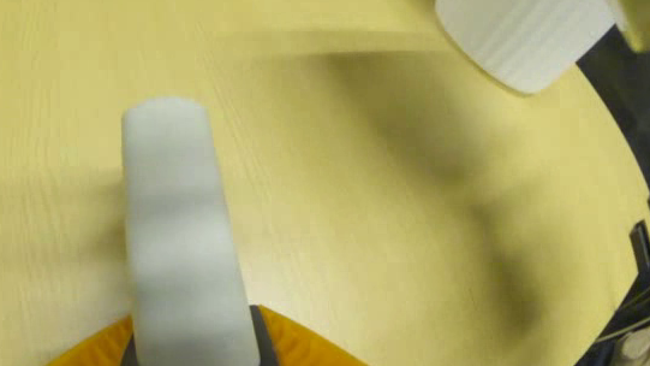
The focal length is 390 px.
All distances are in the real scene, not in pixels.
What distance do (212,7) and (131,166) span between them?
0.262 meters

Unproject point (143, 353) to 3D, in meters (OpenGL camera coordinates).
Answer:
(-0.053, -0.065, -0.104)

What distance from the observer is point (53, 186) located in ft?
0.624

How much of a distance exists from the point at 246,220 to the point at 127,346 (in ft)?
0.423

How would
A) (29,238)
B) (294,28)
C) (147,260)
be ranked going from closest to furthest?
(147,260) → (29,238) → (294,28)

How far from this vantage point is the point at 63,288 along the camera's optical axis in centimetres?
16.8

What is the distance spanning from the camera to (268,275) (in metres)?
0.224

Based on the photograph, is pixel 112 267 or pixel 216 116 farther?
pixel 216 116

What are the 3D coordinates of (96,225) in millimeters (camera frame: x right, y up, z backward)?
(-130, -32, -193)

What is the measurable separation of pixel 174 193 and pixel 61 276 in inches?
4.53

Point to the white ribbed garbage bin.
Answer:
(525, 5)

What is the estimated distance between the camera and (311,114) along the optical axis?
0.972 feet

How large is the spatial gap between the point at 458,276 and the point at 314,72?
22.4 cm

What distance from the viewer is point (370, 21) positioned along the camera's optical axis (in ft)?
1.308

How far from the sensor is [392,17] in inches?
16.63

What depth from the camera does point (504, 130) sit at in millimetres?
397

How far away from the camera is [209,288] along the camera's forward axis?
11.6cm

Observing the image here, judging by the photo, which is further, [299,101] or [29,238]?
[299,101]
